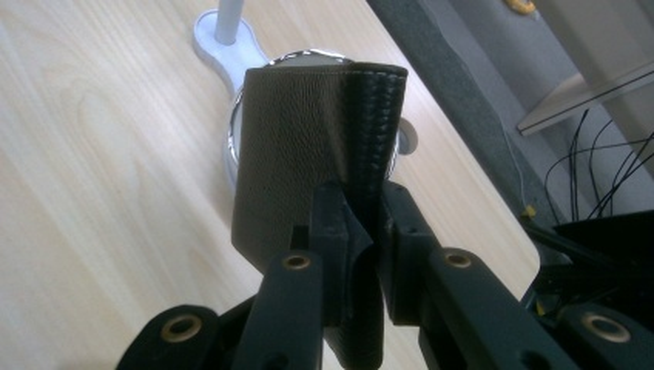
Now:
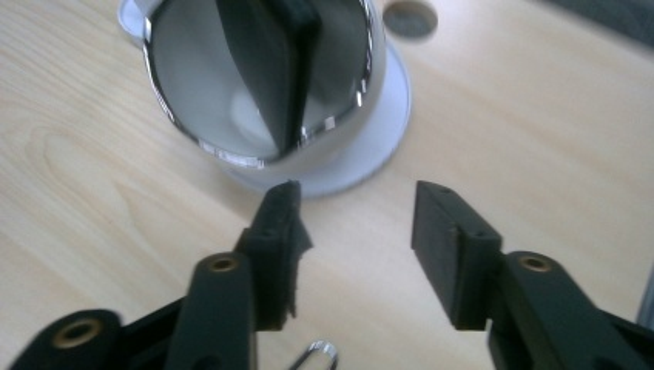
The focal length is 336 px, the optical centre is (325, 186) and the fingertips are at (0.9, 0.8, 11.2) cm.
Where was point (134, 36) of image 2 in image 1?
[202, 50]
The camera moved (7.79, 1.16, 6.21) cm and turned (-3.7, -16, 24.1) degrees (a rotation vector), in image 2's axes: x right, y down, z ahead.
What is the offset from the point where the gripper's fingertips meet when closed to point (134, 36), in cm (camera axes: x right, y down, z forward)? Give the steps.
Same point in image 1: (202, 50)
Lens distortion: small
Without the rotation = (202, 50) rotated by (3.7, 16, -24.1) degrees = (251, 77)
Parallax in x = 251 - 134 = 117 px
Pixels from centre = 251 - 325 = -74 px
Depth = (focal length · move right - pixels from centre · move ahead) / parallax = (336 · 7.79 - (-74) · 6.21) / 117 = (2617.44 - (-459.54)) / 117 = 3076.98 / 117 = 26.3 cm
Right of the camera ≈ -15.1 cm
Down from the camera ≈ -11.9 cm
From the fingertips = (right, down, depth) - fingertips = (-15.1, -11.9, 26.3) - (0.9, 0.8, 11.2) = (-16.0, -12.7, 15.1) cm
Would closing now pinch that exact spot? no
